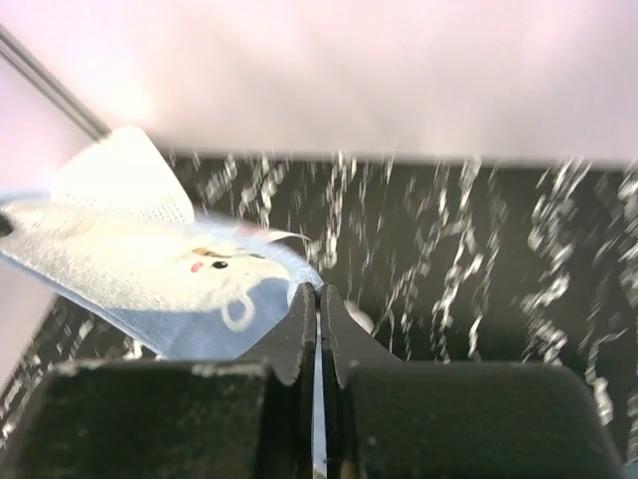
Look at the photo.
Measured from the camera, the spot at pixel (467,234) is 0.582 m away.
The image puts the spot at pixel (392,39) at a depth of 0.483 m.
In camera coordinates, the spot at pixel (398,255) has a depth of 0.596 m.
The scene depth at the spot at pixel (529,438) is 0.030 m.
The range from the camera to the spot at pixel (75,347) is 0.678 m.
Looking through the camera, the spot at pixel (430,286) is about 0.560 m away.
